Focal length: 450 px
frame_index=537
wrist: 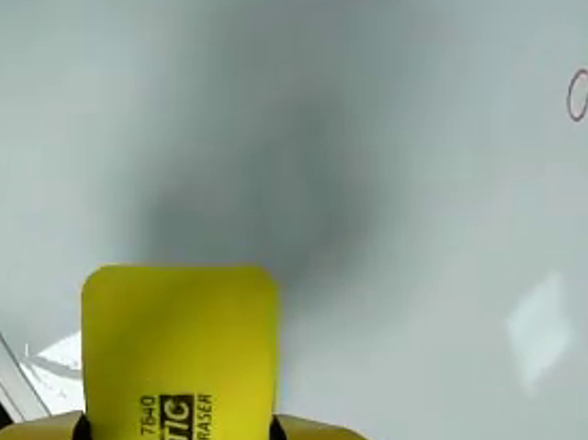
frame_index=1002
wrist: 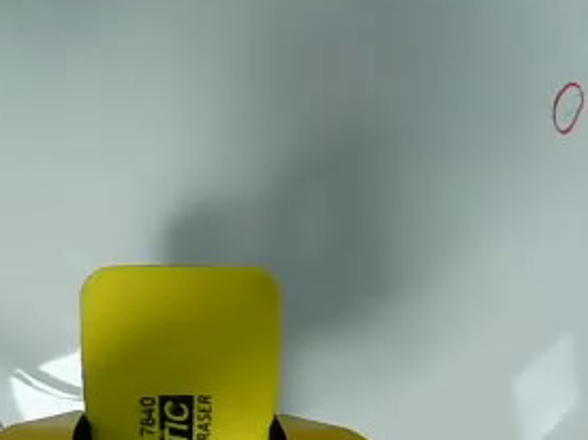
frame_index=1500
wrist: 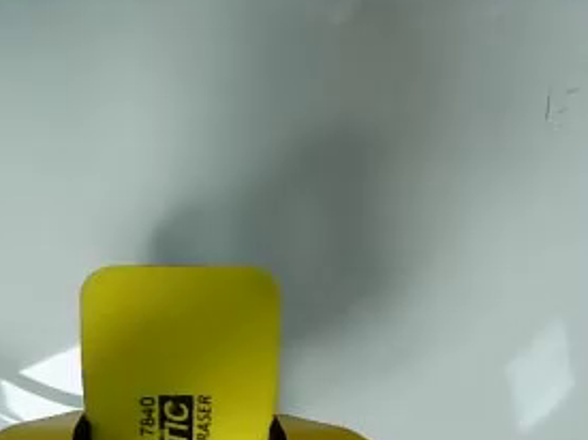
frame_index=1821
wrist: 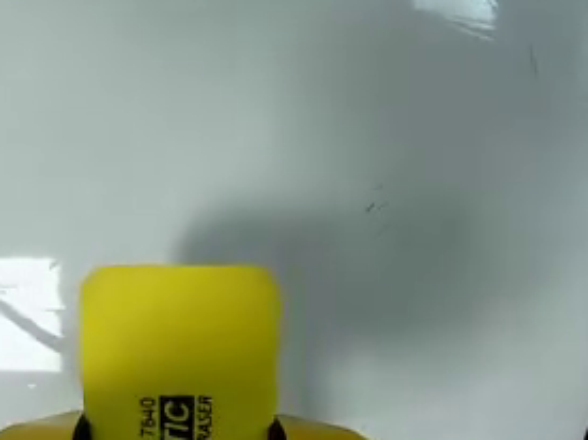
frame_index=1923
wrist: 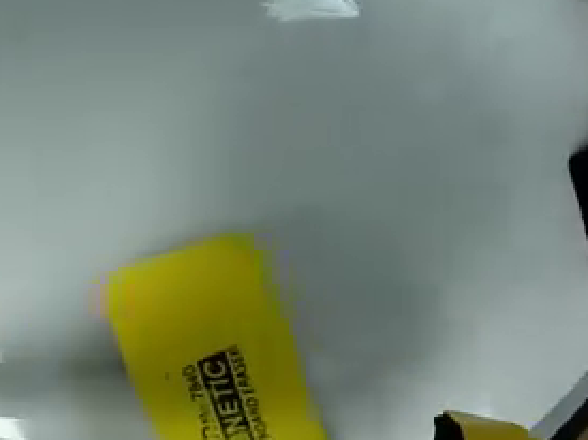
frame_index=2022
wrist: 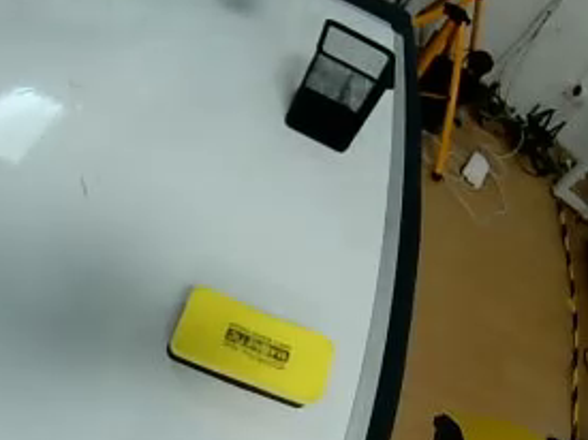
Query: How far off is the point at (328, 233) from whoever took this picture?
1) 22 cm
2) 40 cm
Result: 2
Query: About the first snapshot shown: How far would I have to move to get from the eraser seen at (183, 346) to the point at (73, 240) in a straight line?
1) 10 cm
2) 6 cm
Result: 1
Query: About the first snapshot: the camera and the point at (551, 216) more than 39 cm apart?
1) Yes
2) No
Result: 2
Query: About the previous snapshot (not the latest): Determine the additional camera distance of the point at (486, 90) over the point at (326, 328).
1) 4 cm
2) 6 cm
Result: 2
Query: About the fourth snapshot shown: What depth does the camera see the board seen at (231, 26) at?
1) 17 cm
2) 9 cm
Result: 1
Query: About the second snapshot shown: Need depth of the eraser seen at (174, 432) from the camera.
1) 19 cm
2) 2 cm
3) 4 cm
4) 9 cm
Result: 4
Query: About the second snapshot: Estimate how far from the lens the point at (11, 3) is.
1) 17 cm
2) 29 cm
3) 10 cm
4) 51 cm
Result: 1
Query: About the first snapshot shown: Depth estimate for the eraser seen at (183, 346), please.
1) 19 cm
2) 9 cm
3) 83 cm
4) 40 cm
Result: 2
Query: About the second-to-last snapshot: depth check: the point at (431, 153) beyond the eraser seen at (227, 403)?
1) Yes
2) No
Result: 1
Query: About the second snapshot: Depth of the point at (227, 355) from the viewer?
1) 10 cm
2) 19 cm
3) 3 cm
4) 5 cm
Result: 1
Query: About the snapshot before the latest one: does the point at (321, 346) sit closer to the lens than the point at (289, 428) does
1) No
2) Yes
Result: 1
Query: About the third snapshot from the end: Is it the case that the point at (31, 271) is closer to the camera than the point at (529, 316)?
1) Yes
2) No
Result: 1
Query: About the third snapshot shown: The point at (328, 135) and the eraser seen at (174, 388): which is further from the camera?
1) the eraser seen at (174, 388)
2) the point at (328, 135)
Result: 2
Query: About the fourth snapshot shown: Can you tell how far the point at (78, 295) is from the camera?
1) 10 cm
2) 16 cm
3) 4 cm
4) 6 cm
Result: 2
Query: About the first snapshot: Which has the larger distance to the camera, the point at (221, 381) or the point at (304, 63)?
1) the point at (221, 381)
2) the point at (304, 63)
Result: 2
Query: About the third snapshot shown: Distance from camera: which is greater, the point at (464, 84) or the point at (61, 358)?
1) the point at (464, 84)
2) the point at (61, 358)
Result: 1
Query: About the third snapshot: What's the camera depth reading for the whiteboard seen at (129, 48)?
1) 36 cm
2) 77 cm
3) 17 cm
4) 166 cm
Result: 3
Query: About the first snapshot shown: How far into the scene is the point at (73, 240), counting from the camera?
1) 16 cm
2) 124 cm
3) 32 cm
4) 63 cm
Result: 1
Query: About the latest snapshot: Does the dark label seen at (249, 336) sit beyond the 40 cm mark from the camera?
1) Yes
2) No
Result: 2
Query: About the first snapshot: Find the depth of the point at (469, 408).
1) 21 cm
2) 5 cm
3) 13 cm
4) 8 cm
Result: 1
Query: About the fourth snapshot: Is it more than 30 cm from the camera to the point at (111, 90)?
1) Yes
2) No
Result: 2
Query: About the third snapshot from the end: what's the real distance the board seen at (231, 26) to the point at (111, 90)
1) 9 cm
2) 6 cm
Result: 2
